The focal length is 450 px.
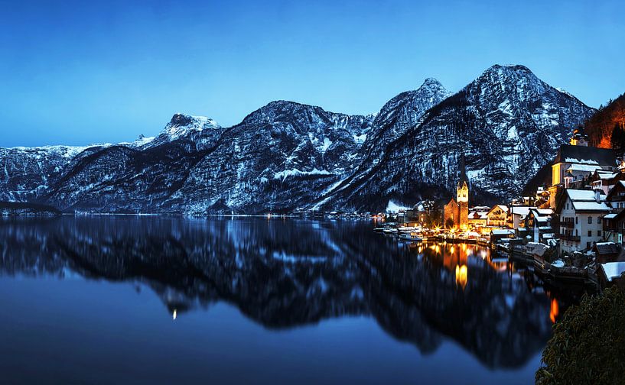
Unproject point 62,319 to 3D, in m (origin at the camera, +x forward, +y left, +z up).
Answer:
(34.97, 19.24, -9.80)

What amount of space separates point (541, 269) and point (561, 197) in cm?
1011

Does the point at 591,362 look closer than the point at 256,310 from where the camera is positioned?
Yes

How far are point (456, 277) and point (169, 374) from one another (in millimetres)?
39354

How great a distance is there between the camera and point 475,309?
38688mm

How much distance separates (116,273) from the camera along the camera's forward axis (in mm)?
59812

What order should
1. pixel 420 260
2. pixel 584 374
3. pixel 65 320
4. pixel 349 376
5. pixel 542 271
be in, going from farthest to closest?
pixel 420 260 > pixel 542 271 > pixel 65 320 > pixel 349 376 > pixel 584 374

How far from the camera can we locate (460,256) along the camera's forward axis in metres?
76.6

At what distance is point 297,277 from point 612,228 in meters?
35.6

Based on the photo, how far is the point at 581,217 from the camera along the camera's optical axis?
53.6m

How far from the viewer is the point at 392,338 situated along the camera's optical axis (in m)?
31.0

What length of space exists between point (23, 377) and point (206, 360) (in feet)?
29.3

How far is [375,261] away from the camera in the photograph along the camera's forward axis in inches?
2798

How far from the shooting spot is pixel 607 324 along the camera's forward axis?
45.3 ft

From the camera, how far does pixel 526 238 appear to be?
77.1 m

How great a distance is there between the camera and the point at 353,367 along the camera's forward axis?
25.0 m

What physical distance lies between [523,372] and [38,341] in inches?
1144

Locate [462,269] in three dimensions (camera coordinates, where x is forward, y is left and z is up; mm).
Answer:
(60969, -20108, -10311)

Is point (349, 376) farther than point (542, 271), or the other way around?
point (542, 271)

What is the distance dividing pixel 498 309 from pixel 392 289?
1217cm

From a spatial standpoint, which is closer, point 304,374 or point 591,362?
point 591,362

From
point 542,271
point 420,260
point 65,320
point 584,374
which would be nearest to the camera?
point 584,374

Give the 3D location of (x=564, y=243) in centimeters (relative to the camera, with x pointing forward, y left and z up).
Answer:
(5825, -3235, -652)
